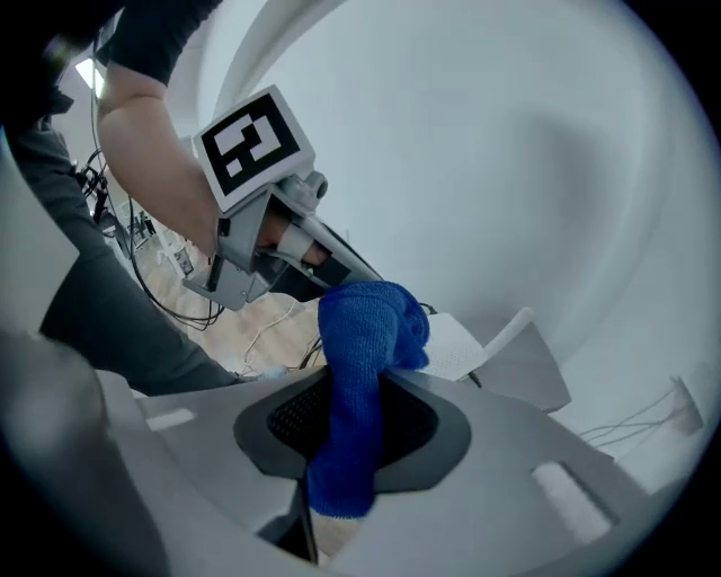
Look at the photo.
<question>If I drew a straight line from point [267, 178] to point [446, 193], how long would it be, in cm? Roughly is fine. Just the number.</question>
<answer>44</answer>
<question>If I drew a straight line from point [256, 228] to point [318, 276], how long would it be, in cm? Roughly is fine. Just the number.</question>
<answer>5</answer>
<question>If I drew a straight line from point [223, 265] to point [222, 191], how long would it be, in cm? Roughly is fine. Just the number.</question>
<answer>5</answer>
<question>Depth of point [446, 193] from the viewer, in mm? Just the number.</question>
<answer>376</answer>
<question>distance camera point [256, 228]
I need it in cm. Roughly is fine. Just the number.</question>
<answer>8</answer>
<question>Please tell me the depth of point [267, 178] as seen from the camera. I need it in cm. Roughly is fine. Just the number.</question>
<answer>7</answer>
